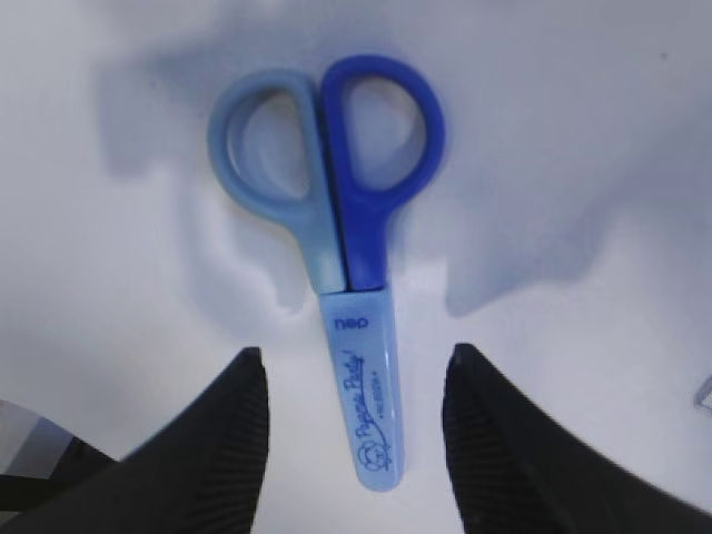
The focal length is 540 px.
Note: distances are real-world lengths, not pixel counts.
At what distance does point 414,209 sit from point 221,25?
0.06 metres

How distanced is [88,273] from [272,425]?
6.9 cm

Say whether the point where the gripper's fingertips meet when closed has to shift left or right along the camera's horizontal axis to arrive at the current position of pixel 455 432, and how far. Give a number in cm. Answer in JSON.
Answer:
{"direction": "right", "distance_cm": 2.0}

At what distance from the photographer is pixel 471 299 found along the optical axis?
0.14 meters

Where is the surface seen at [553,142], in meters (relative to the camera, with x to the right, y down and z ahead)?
(0.044, -0.023, 0.124)

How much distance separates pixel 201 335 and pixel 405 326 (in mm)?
58

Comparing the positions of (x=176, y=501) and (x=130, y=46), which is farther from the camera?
(x=130, y=46)

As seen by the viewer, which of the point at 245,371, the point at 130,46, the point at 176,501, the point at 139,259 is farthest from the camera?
the point at 139,259

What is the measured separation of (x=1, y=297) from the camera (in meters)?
0.16

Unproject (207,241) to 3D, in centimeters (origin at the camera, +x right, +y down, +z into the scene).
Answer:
(-4.0, -0.1, 14.3)

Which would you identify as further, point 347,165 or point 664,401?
point 664,401

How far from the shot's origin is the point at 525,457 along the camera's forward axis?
7.6 centimetres

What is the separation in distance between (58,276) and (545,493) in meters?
0.14

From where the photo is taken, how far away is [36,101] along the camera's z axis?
0.434 ft

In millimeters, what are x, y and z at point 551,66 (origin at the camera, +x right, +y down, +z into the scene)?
(41, -39, 118)

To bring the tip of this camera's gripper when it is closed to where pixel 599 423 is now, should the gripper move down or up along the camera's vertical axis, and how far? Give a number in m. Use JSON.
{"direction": "down", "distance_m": 0.025}

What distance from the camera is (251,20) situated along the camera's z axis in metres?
0.12

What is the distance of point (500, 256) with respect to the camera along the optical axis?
0.14m

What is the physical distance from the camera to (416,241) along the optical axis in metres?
0.14

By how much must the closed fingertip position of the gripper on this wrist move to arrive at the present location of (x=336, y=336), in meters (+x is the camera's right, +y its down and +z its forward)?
(-0.005, -0.002, 0.020)

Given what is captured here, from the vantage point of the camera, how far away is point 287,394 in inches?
6.36

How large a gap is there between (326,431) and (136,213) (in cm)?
8.4

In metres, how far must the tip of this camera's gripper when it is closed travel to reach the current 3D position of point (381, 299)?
0.02

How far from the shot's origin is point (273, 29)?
4.73 inches

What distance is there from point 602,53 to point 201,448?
108 mm

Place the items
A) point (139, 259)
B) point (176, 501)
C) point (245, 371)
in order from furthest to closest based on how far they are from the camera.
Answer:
1. point (139, 259)
2. point (245, 371)
3. point (176, 501)

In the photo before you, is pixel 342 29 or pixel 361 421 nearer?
pixel 342 29
